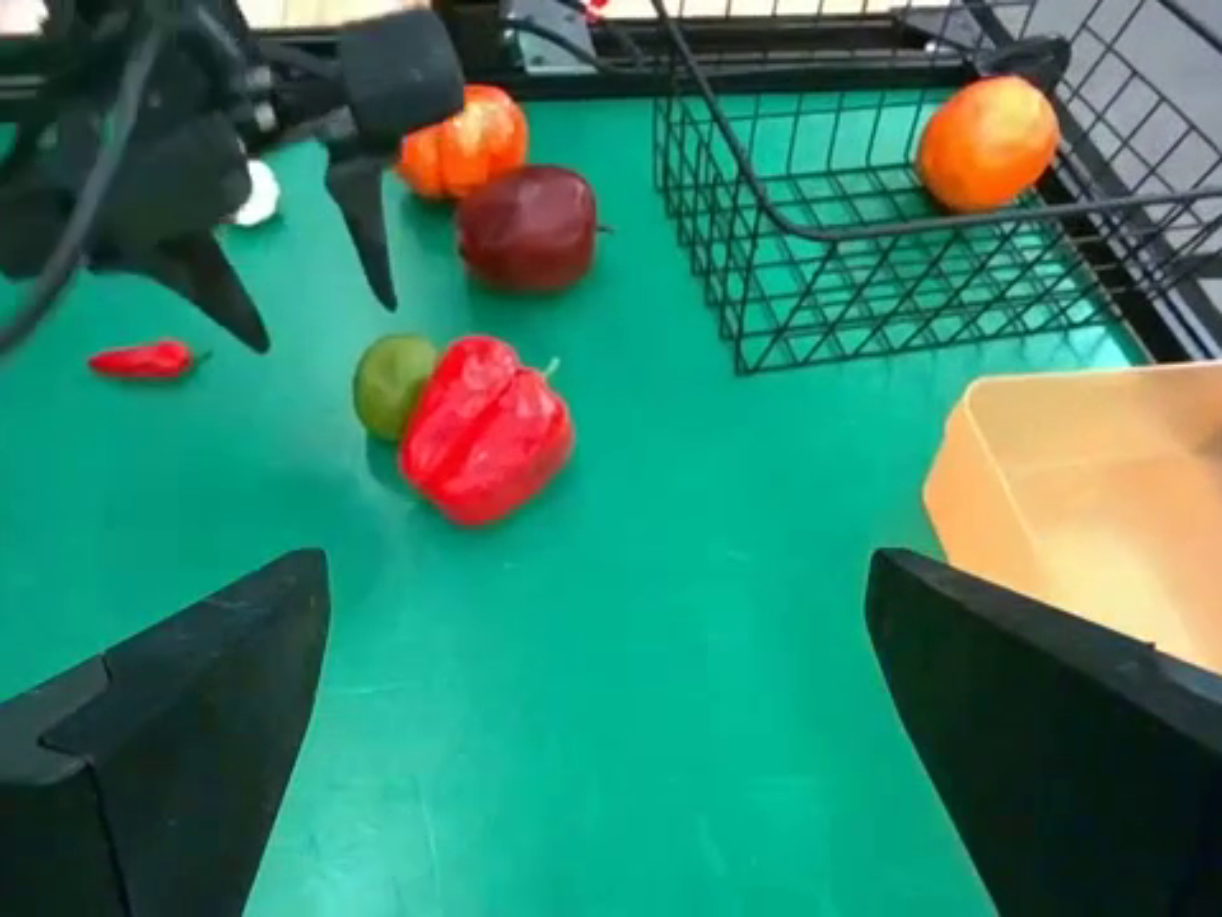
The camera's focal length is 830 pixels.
(1) If the camera image were flipped horizontally, on which side of the fruit @ 989,143 would the red lumpy pepper @ 490,424 appear, left or right?
Solution: Right
(2) Rejecting the object shown higher in the frame, which of the fruit @ 989,143 or the red lumpy pepper @ 490,424 would be chosen?
Solution: The red lumpy pepper
(3) Turning the camera which way, right or left, would succeed in moving the fruit @ 989,143 toward the centre of the frame?
Solution: Right
